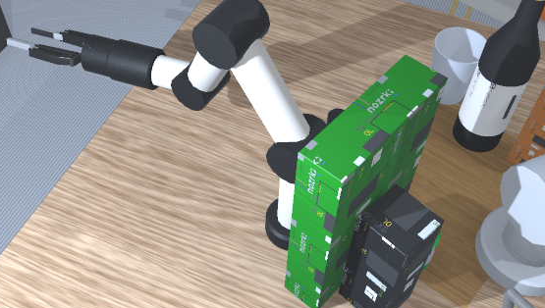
For the spot at x=309, y=198 versus the cup at x=458, y=50, closer to the camera is the spot at x=309, y=198.
In camera coordinates, the bottle at x=503, y=73 has a depth of 36.9 inches.
The picture puts the box at x=355, y=173 at a depth of 26.4 inches.
Straight-line distance, the box at x=355, y=173 to the spot at x=60, y=57: 20.8 inches.
In terms of distance to the camera, between the spot at x=60, y=57 and the spot at x=521, y=104 the larger belongs to the spot at x=521, y=104.
